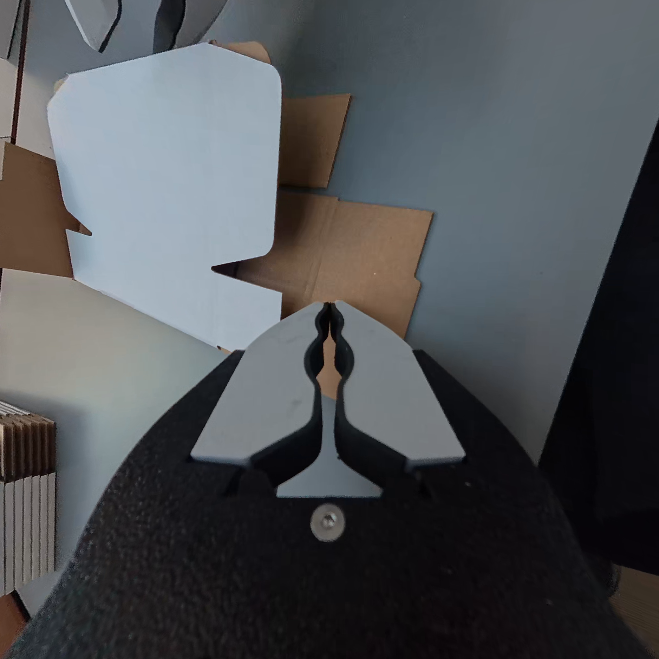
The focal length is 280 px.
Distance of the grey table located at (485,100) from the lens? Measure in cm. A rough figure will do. Looks like 12 cm.
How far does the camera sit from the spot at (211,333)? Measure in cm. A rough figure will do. Around 18 cm.
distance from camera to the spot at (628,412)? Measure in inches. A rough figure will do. That's 4 in.
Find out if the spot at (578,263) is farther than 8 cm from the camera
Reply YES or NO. YES
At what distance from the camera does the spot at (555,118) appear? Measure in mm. Roughly 105 mm from the viewpoint.
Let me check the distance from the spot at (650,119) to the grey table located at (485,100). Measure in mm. Approximately 54 mm.
